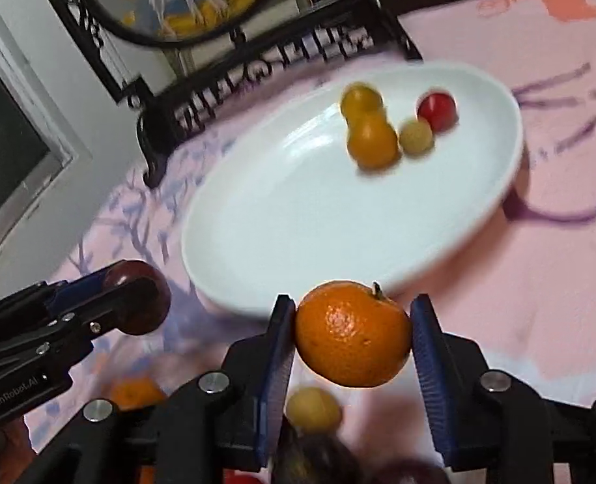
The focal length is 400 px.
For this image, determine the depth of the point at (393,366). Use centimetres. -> 11.2 centimetres.
